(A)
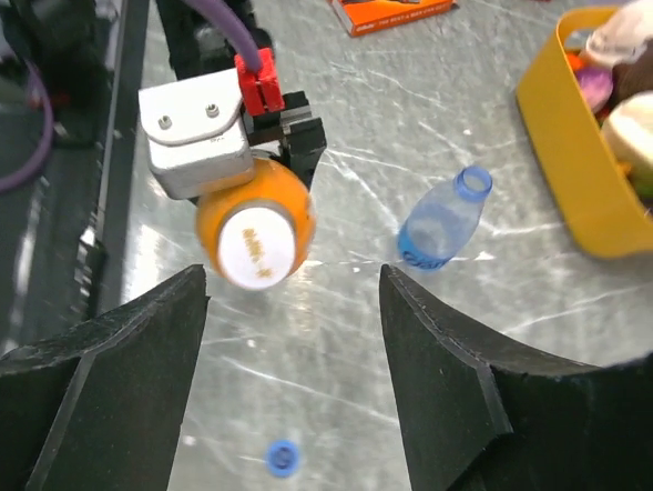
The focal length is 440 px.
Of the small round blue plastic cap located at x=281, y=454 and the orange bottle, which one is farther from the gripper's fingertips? The small round blue plastic cap
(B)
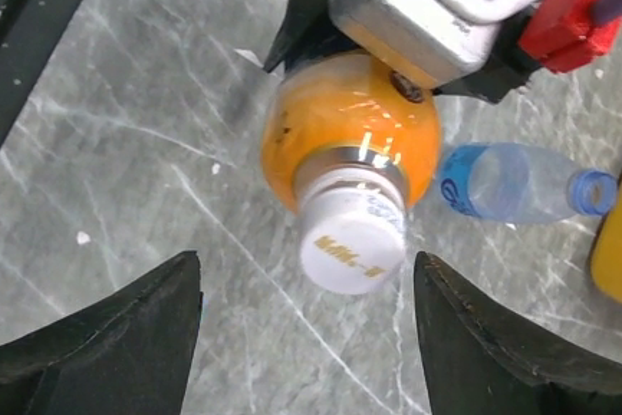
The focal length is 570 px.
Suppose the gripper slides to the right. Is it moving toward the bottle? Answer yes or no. Yes
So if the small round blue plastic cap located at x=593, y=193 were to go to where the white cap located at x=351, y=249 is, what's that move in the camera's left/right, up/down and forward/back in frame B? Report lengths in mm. 172 mm left; 16 mm down; 224 mm back
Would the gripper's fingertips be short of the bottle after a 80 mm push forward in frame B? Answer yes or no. No
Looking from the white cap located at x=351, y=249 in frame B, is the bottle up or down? Up
